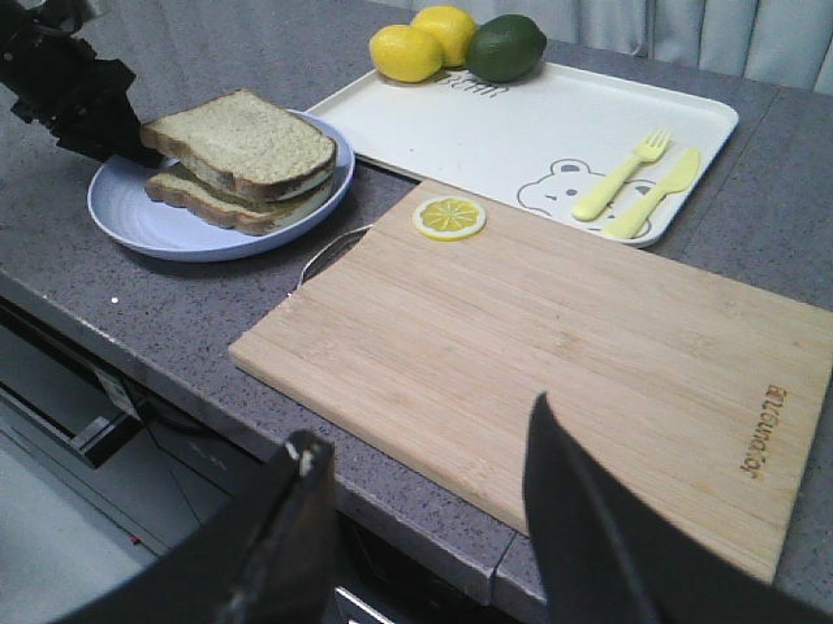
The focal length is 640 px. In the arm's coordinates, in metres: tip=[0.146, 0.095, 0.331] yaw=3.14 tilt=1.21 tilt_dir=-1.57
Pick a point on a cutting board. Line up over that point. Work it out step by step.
Cutting board: at (686, 373)
Spot straight below the gripper: below the picture
Offset right in the picture ≈ 0.154 m
Offset up in the picture ≈ 0.195 m
Picture right, in the arm's axes = (cos(yaw), sin(yaw)) = (cos(3.14), sin(3.14)) = (-1.000, 0.002)
Picture up, in the arm's axes = (-sin(yaw), cos(yaw)) = (-0.002, -1.000)
Move = offset right × picture right + offset up × picture up = 0.154 × (-1.000, 0.002) + 0.195 × (-0.002, -1.000) = (-0.154, -0.195) m
New position = tip + move = (0.146, 0.095) + (-0.154, -0.195) = (-0.008, -0.100) m
Length of the move = √((-0.154)² + (-0.195)²) = 0.248 m
Lined up to begin with (within 0.02 m)? 0.248 ≥ 0.02, so no
